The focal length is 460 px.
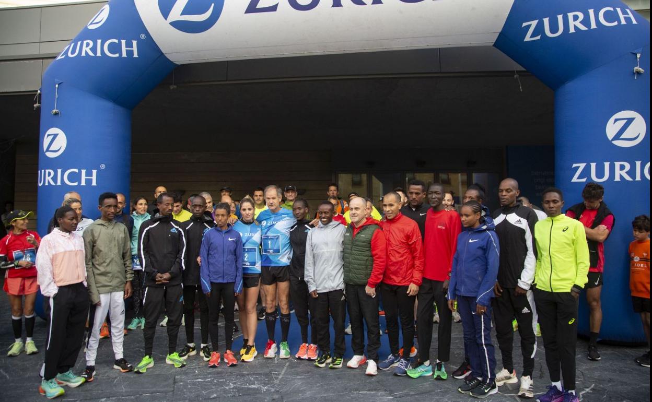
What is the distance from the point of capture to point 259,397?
4.18 meters

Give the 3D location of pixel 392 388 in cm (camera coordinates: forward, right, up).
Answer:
(434, 63, -178)

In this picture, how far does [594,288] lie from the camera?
5215 mm

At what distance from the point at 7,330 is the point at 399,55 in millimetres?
7282

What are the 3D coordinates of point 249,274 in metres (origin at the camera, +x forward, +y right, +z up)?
(5.24, -0.88, -0.84)

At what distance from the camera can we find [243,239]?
5289mm

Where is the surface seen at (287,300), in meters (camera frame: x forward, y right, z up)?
(5.37, -0.46, -1.18)

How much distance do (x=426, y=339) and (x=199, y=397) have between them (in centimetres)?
228

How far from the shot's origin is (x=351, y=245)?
16.0ft

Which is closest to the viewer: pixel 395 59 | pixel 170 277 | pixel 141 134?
pixel 170 277

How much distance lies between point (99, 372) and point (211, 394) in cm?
145

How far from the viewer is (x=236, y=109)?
9812 mm

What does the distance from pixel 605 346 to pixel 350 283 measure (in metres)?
3.23

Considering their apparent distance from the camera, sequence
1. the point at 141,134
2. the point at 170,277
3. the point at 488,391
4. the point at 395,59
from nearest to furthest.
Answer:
the point at 488,391, the point at 170,277, the point at 395,59, the point at 141,134

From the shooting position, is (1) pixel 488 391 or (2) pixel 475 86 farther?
(2) pixel 475 86

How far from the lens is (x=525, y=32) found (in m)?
5.71

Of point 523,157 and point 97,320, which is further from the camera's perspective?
point 523,157

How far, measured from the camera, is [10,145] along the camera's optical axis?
13.4 m

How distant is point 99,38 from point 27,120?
5830 millimetres

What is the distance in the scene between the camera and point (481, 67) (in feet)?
24.6

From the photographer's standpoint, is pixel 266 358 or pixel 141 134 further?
pixel 141 134

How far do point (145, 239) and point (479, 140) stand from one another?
10132 millimetres

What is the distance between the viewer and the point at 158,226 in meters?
5.04
